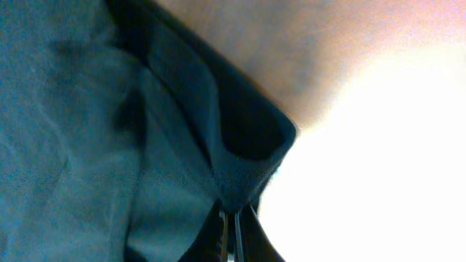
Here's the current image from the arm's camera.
| gap fingertips the grey garment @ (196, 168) | 4.0 cm. |
